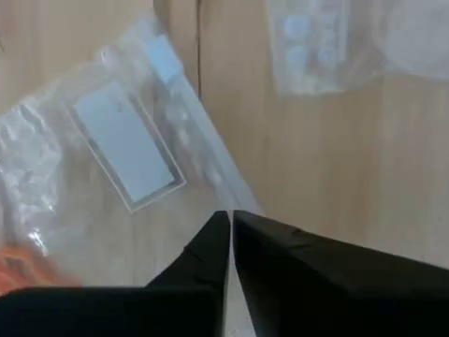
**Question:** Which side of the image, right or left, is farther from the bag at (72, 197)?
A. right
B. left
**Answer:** A. right

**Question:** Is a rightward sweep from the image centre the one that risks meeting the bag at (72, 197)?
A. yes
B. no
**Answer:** B. no

